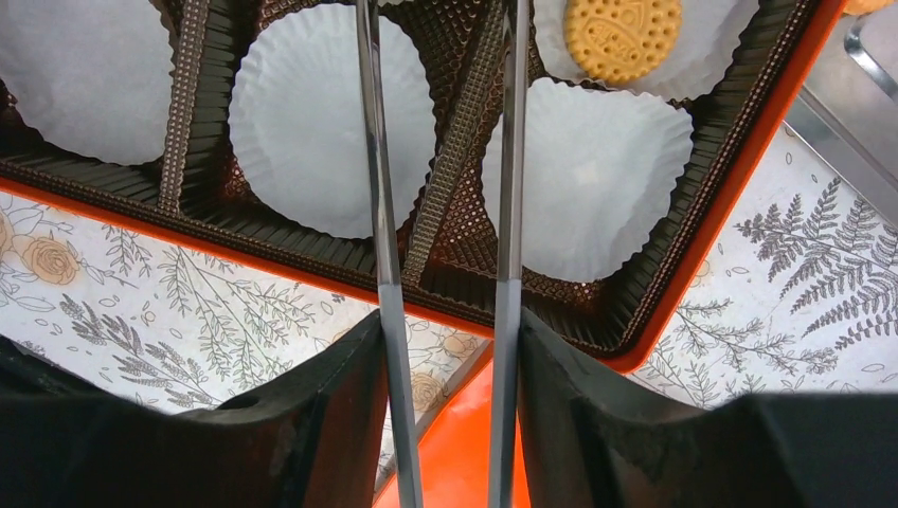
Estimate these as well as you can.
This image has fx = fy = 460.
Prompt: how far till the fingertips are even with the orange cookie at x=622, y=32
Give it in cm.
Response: Around 11.6 centimeters to go.

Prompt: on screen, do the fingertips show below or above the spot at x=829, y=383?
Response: In the photo, the fingertips are above the spot at x=829, y=383.

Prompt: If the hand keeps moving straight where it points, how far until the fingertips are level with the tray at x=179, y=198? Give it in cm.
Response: 5.6 centimeters forward.

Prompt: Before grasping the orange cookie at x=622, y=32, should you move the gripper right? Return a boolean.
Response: True

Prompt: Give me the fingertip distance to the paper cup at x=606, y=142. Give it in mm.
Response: Distance is 123 millimeters.

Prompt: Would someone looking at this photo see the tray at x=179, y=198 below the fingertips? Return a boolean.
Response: False.

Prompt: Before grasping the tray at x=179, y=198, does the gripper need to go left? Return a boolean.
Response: True

